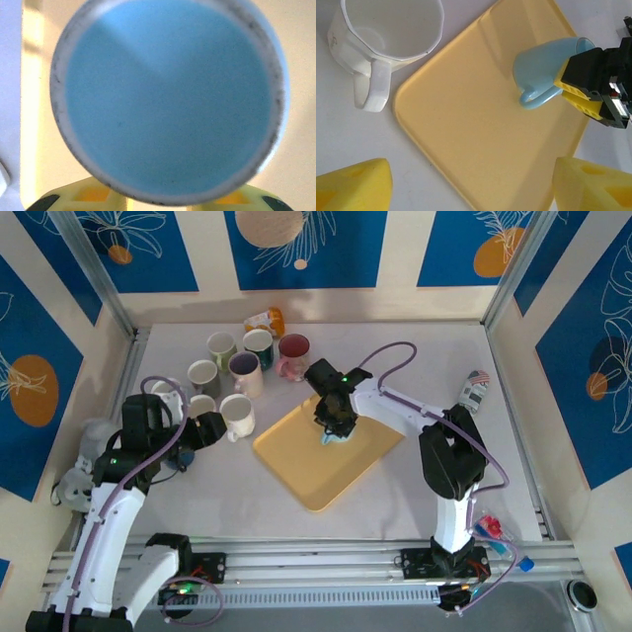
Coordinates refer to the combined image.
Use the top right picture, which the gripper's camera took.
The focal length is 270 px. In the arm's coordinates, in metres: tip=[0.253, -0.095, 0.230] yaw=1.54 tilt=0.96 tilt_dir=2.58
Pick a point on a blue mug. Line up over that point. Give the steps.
Blue mug: pixel (547, 67)
Where the gripper would land: (342, 167)
Offset right in the image ≈ 0.226 m
Offset up in the image ≈ 0.126 m
Image right, in the arm's axes = (cos(yaw), sin(yaw)) = (cos(1.54), sin(1.54)) = (0.031, 1.000)
Image up, in the arm's axes = (-sin(yaw), cos(yaw)) = (-1.000, 0.031)
Move = offset right * image right + offset up * image up = 0.226 * (0.031, 1.000) + 0.126 * (-1.000, 0.031) = (-0.119, 0.230) m
Goal = tip + move = (0.253, -0.095) + (-0.119, 0.230) = (0.134, 0.135) m
Distance to move = sqrt((-0.119)^2 + 0.230^2) = 0.259 m
Already lined up (within 0.02 m)? 0.259 >= 0.02, so no
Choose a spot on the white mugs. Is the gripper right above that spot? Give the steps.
White mugs: pixel (388, 18)
Where the gripper would land: (342, 167)
Offset right in the image ≈ 0.016 m
Offset up in the image ≈ 0.146 m
Image right, in the arm's axes = (cos(yaw), sin(yaw)) = (cos(1.54), sin(1.54)) = (0.031, 1.000)
Image up, in the arm's axes = (-sin(yaw), cos(yaw)) = (-1.000, 0.031)
Move = offset right * image right + offset up * image up = 0.016 * (0.031, 1.000) + 0.146 * (-1.000, 0.031) = (-0.146, 0.021) m
Goal = tip + move = (0.253, -0.095) + (-0.146, 0.021) = (0.107, -0.074) m
Distance to move = sqrt((-0.146)^2 + 0.021^2) = 0.148 m
Lined up (within 0.02 m)? 0.148 >= 0.02, so no
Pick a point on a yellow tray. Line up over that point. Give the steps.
Yellow tray: pixel (467, 133)
Where the gripper would land: (342, 167)
Offset right in the image ≈ 0.145 m
Offset up in the image ≈ 0.040 m
Image right, in the arm's axes = (cos(yaw), sin(yaw)) = (cos(1.54), sin(1.54)) = (0.031, 1.000)
Image up, in the arm's axes = (-sin(yaw), cos(yaw)) = (-1.000, 0.031)
Move = offset right * image right + offset up * image up = 0.145 * (0.031, 1.000) + 0.040 * (-1.000, 0.031) = (-0.036, 0.146) m
Goal = tip + move = (0.253, -0.095) + (-0.036, 0.146) = (0.217, 0.051) m
Distance to move = sqrt((-0.036)^2 + 0.146^2) = 0.150 m
Already lined up (within 0.02 m)? 0.150 >= 0.02, so no
